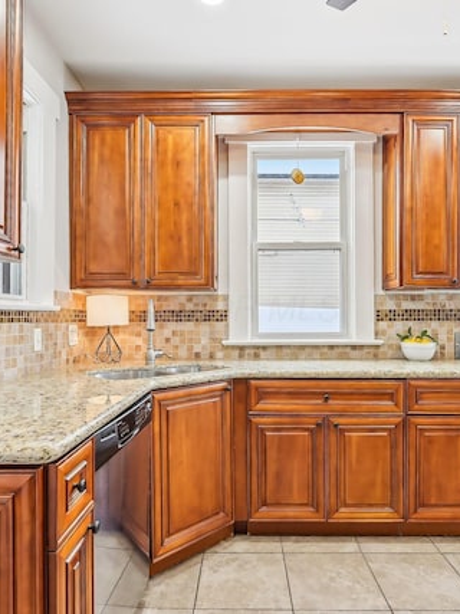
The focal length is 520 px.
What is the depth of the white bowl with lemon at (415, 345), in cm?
320.7
